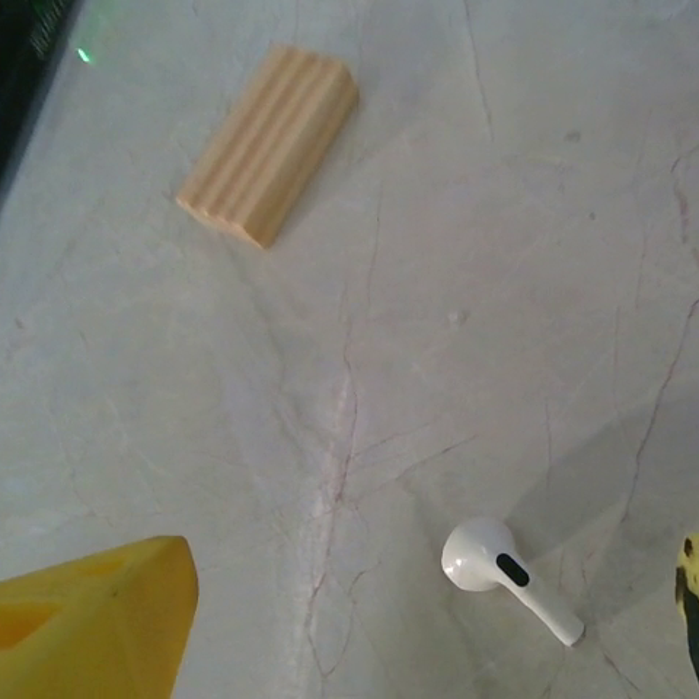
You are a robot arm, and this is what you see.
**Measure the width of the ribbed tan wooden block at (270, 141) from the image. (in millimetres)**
32 mm

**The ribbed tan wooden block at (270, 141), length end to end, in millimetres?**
62 mm

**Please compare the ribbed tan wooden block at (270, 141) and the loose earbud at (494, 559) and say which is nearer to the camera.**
the loose earbud

